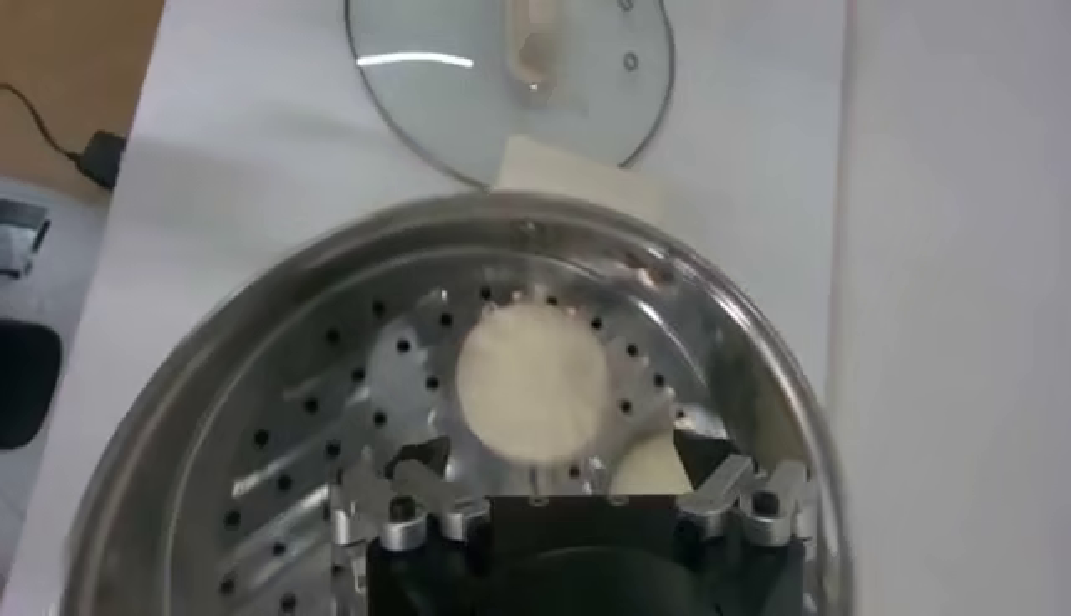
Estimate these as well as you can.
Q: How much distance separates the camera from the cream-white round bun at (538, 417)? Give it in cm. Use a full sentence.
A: From the lens, the cream-white round bun at (538, 417) is about 26.9 centimeters away.
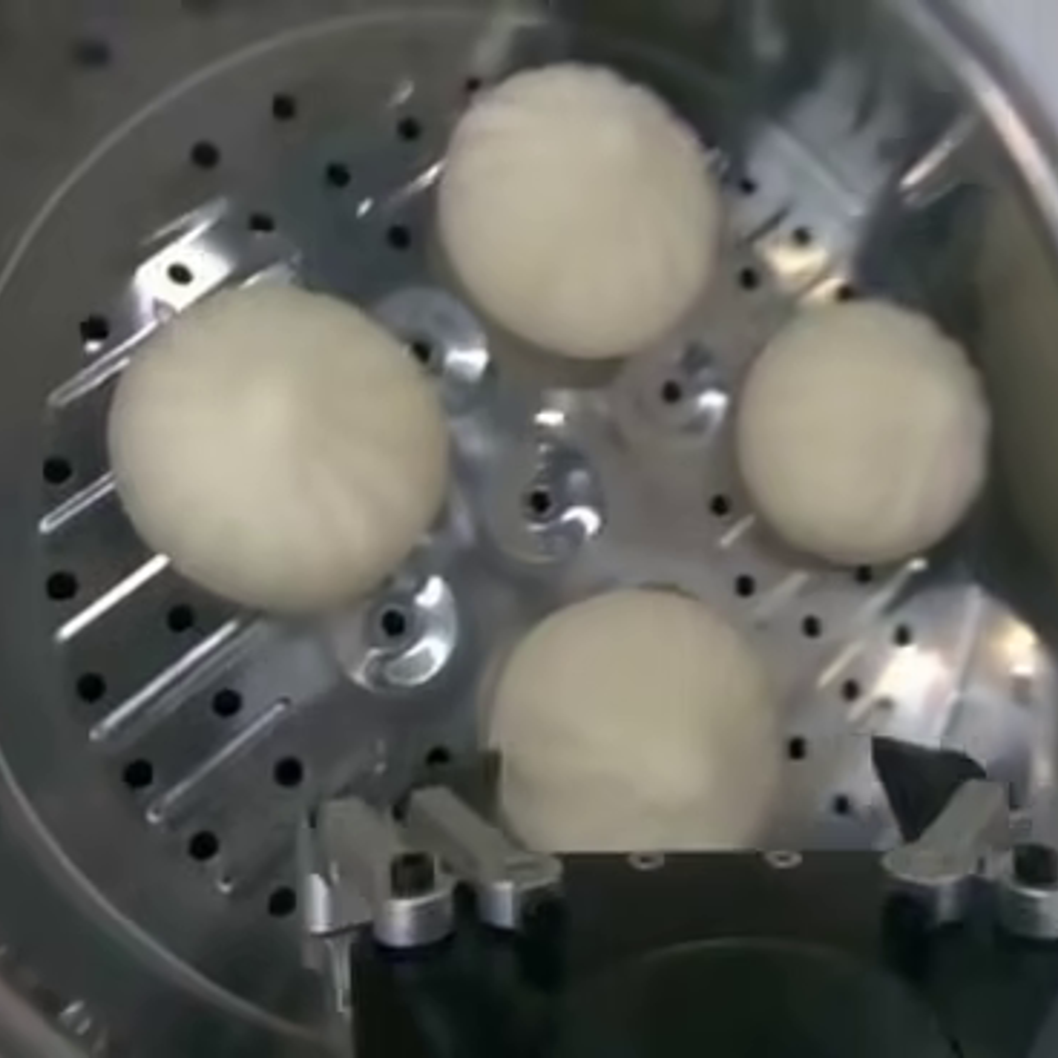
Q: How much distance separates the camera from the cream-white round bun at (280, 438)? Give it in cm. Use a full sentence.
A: From the lens, the cream-white round bun at (280, 438) is about 19.9 centimeters away.
